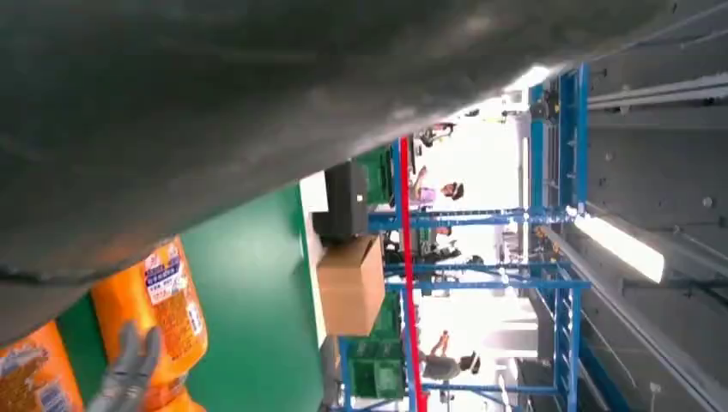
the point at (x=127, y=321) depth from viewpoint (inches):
11.9
